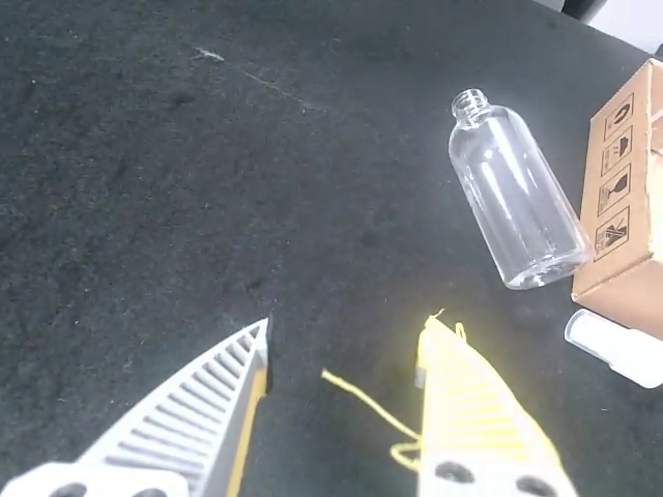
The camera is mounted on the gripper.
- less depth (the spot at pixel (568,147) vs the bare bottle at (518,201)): the bare bottle at (518,201)
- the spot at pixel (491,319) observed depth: 0.231m
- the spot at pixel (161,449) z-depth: 0.082m
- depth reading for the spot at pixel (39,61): 0.247m
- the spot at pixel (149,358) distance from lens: 0.190m
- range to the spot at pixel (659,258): 0.199m
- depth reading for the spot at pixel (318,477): 0.183m
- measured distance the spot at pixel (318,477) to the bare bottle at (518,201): 0.149m
